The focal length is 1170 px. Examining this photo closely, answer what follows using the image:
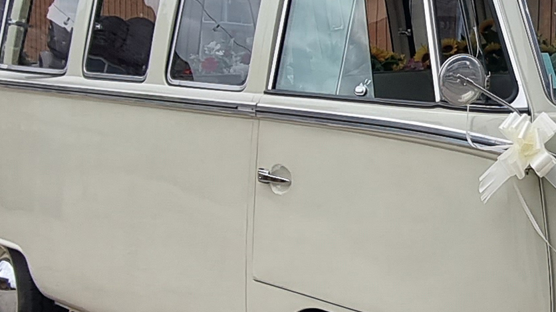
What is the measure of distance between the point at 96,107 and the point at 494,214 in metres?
2.42

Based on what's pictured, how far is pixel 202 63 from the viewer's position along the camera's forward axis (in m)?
4.84

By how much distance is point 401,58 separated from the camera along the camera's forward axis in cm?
406

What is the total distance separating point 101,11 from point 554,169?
9.08 feet

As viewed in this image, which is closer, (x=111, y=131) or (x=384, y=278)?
(x=384, y=278)

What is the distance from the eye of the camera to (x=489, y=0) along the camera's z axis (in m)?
3.77

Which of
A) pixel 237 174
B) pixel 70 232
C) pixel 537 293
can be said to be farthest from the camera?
pixel 70 232

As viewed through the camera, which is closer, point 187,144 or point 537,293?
point 537,293

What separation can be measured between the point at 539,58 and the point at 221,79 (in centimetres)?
146

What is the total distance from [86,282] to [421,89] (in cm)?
222

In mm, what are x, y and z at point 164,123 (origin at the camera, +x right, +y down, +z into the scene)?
(-462, -131, 4936)

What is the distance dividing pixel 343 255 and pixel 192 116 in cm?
109

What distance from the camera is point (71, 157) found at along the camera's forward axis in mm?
5547

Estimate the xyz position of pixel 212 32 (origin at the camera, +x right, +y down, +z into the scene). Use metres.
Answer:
(-0.26, -0.50, 4.82)

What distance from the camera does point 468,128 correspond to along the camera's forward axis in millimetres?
3593

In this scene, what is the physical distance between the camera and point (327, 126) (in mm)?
4082

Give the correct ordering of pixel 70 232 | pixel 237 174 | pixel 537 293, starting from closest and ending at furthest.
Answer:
pixel 537 293
pixel 237 174
pixel 70 232

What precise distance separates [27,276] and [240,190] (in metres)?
2.05

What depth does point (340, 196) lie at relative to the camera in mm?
3996

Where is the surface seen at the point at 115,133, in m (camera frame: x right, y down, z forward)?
(-0.70, -0.10, 5.24)

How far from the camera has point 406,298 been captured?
3.71 m

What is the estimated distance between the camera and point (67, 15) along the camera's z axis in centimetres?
578

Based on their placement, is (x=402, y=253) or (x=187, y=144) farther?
(x=187, y=144)
